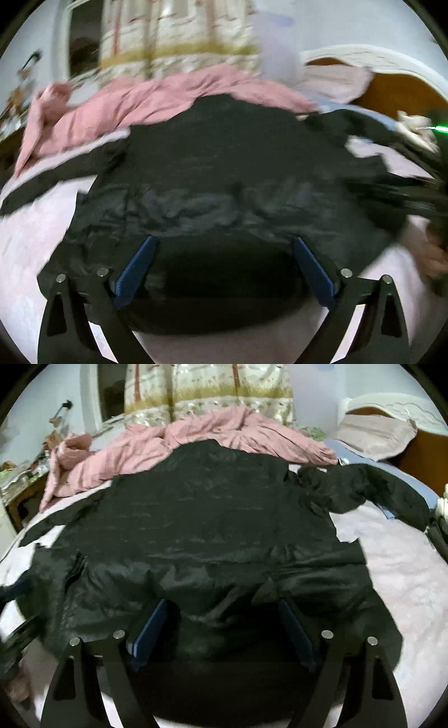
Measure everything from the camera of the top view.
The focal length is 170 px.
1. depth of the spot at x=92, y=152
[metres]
By my estimate, the spot at x=92, y=152 is 0.334 m from the camera.
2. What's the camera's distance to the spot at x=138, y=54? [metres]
Seen from the camera, the spot at x=138, y=54 lies at a depth of 0.764 m.
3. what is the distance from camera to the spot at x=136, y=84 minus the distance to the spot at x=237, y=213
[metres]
From the viewpoint, the spot at x=136, y=84 is farther than the spot at x=237, y=213 by approximately 0.377 m.
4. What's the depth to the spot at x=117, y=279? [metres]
The scene depth at the spot at x=117, y=279 is 0.060 m.
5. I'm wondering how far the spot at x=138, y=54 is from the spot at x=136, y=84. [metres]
As the crow flies, the spot at x=136, y=84 to the spot at x=138, y=54 is 0.516 m.
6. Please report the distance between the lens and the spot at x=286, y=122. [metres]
The distance between the lens and the spot at x=286, y=122 is 0.461 m.
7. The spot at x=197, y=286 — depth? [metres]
The spot at x=197, y=286 has a depth from the camera of 0.115 m.
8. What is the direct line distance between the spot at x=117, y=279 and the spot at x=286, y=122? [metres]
The real-world distance between the spot at x=117, y=279 and the spot at x=286, y=122 is approximately 0.522 m.
